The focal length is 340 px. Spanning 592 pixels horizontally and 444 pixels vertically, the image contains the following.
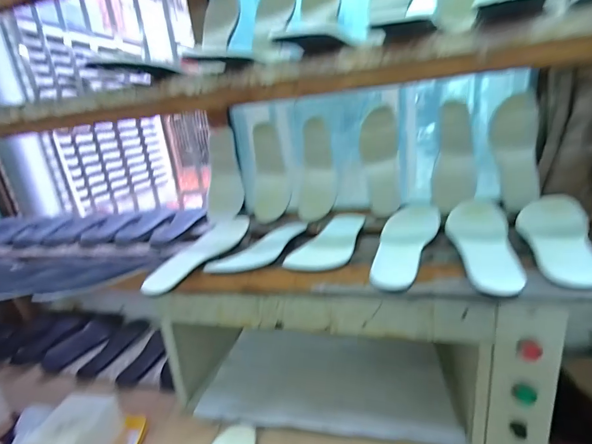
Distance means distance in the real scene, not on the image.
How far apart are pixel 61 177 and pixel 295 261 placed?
1524mm

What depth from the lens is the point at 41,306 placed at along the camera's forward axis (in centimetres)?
109.4

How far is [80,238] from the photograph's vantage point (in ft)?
2.585

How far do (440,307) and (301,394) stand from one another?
38.6cm

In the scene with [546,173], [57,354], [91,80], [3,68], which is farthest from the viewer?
[3,68]

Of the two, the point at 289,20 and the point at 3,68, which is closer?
the point at 289,20

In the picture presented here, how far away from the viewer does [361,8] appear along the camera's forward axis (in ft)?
2.081

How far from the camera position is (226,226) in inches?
29.09

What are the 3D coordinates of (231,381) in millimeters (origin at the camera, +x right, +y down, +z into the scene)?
(-143, 356, 753)

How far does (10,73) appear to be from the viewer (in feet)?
4.956

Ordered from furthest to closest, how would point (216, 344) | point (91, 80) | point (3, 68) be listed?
1. point (3, 68)
2. point (91, 80)
3. point (216, 344)

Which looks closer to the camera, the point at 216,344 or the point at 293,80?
the point at 293,80

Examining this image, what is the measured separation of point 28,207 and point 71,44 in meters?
0.865

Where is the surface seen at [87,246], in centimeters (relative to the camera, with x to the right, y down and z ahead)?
(-48.8, 5.7, 78.6)

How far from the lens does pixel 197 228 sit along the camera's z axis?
77.8 cm

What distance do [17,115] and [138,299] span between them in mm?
713

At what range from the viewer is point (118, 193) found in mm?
1487

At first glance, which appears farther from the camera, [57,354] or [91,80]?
[91,80]

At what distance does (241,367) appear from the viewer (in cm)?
77.6

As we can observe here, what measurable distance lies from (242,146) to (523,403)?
0.734 metres

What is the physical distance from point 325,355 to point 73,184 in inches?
55.13

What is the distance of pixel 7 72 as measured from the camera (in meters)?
1.501

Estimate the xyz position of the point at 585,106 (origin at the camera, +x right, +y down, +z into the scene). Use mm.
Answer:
(513, -205, 598)
